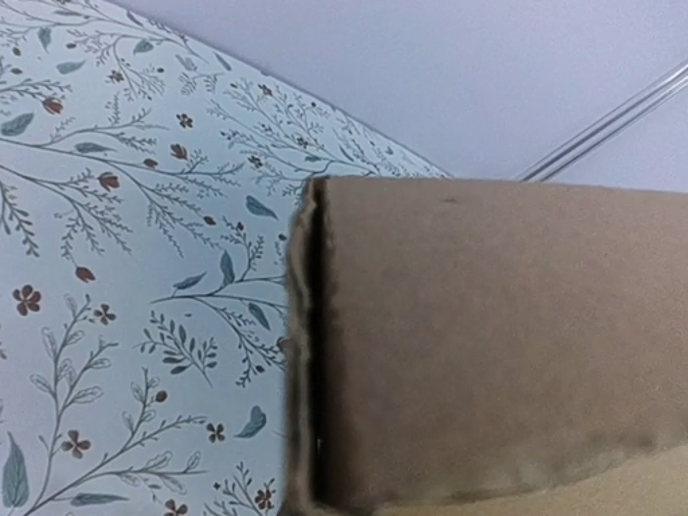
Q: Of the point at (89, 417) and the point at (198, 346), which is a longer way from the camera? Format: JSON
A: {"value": "point at (198, 346)"}
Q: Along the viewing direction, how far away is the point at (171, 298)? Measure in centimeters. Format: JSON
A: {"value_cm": 27.0}
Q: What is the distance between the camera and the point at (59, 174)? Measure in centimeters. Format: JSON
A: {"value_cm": 24.9}
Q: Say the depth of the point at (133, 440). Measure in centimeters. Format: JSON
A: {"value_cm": 20.7}
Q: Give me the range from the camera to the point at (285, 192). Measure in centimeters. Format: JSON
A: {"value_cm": 41.0}
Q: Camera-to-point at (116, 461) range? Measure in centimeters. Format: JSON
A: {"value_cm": 19.5}
